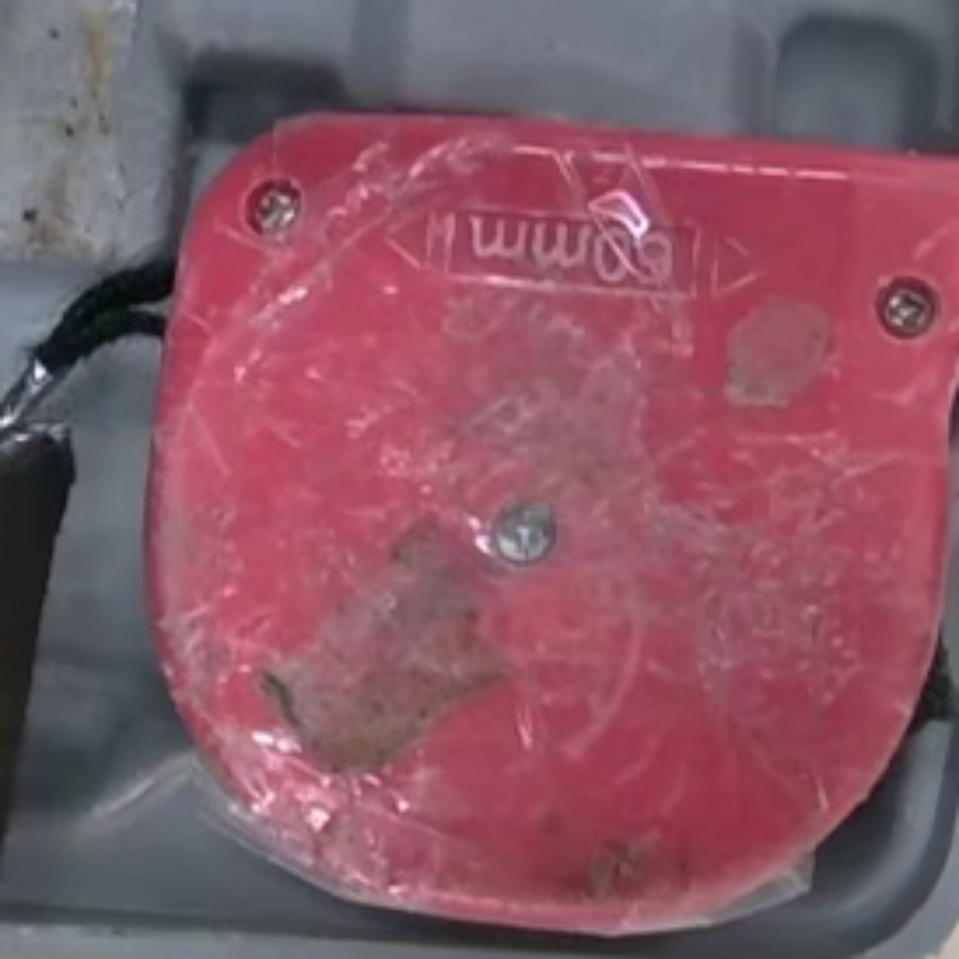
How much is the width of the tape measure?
6.1 cm.
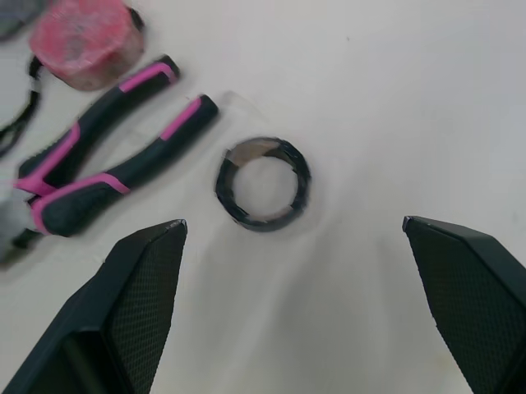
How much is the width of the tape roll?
4.2 cm.
